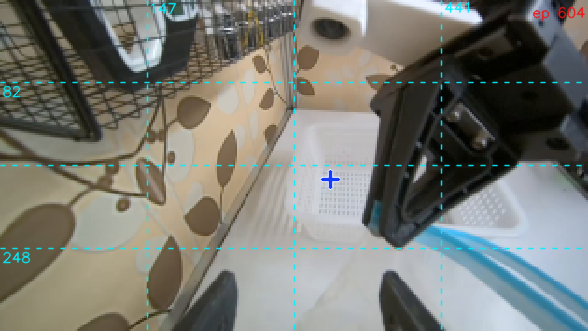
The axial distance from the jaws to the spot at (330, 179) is 0.395m.
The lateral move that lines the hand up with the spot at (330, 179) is 0.053m to the right.
